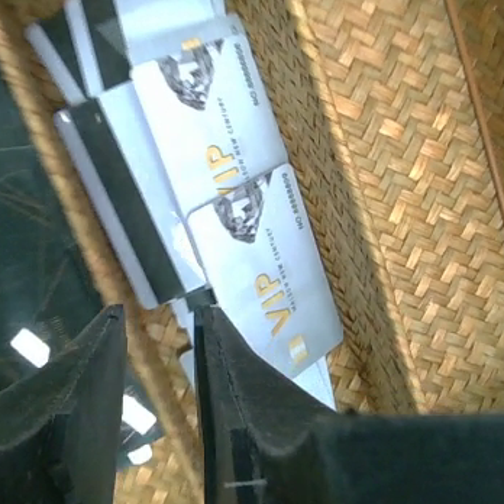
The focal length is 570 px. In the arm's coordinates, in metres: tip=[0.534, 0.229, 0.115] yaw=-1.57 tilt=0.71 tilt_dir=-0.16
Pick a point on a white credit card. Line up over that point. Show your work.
White credit card: pixel (254, 236)
Spot straight below the gripper: (145, 260)
Error right in the picture ≈ 0.043 m
Error up in the picture ≈ 0.009 m
Picture right, in the arm's axes = (cos(yaw), sin(yaw)) = (cos(-1.57), sin(-1.57)) = (0.001, -1.000)
Picture up, in the arm's axes = (-sin(yaw), cos(yaw)) = (1.000, 0.001)
Move = error right × picture right + error up × picture up = 0.043 × (0.001, -1.000) + 0.009 × (1.000, 0.001) = (0.009, -0.043) m
Goal = tip + move = (0.534, 0.229) + (0.009, -0.043) = (0.543, 0.186) m
Distance to move = √(0.009² + (-0.043)²) = 0.044 m
Lined up already (within 0.02 m)? 0.044 ≥ 0.02, so no
